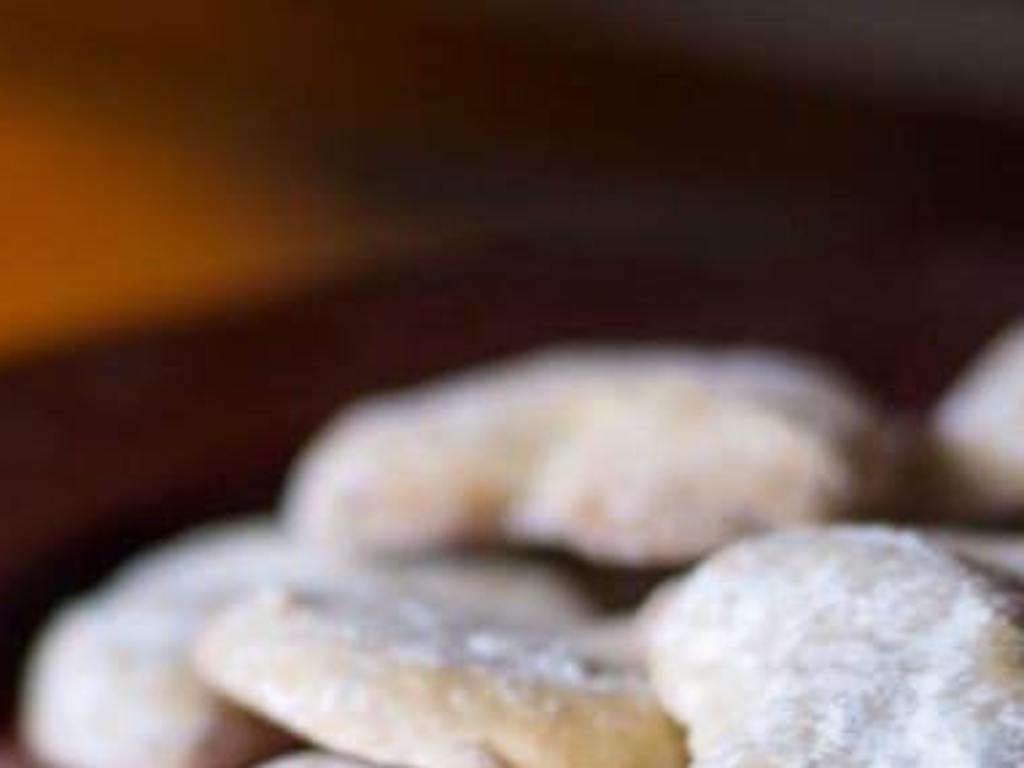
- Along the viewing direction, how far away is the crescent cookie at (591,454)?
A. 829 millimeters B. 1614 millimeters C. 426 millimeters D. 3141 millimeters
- C
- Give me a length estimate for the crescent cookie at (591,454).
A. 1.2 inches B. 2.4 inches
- B
